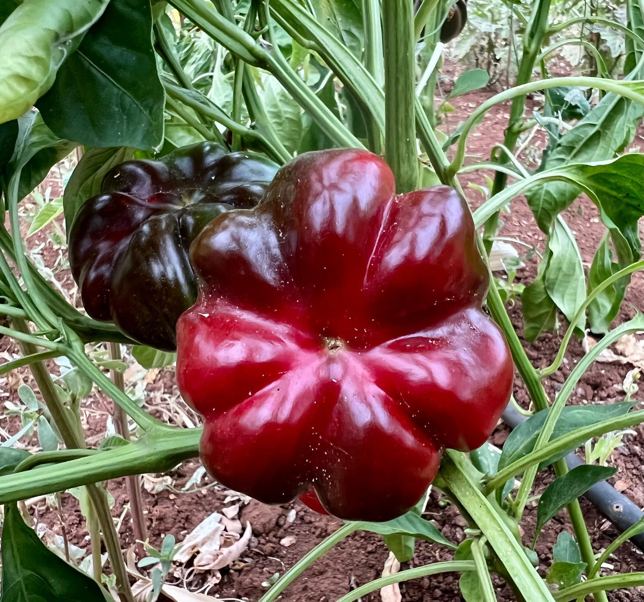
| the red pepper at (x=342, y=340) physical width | 0.10 m |
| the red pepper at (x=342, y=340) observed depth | 0.25 m |
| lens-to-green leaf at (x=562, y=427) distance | 0.30 m |
